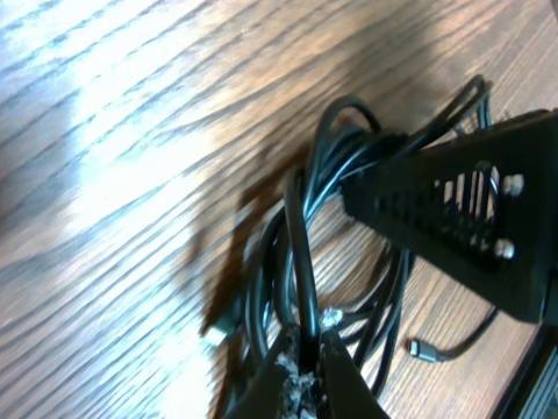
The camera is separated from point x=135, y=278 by 13.3 centimeters.
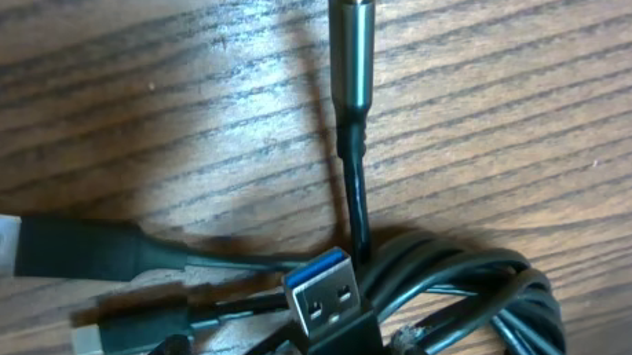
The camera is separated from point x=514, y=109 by 13.6 centimeters.
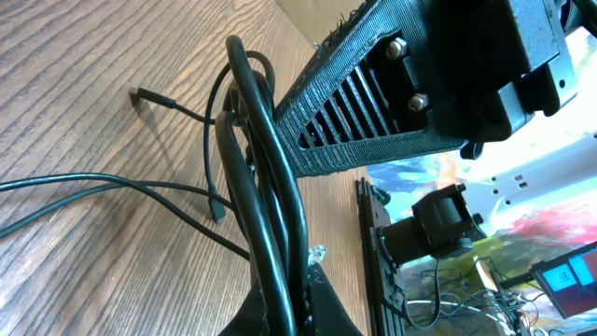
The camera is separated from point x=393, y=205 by 127.1 centimeters.
